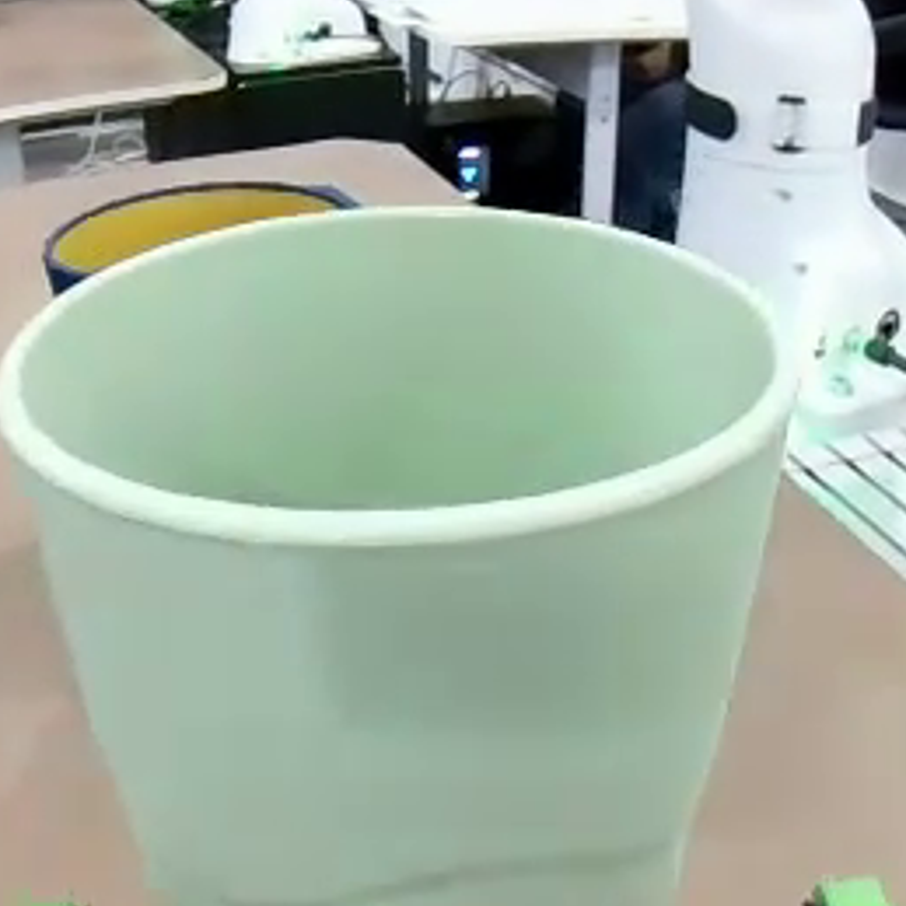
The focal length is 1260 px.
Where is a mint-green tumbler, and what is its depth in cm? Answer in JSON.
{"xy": [267, 543], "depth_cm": 9.9}
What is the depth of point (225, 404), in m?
0.166
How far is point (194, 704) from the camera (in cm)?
11.3
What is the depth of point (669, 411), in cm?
15.5
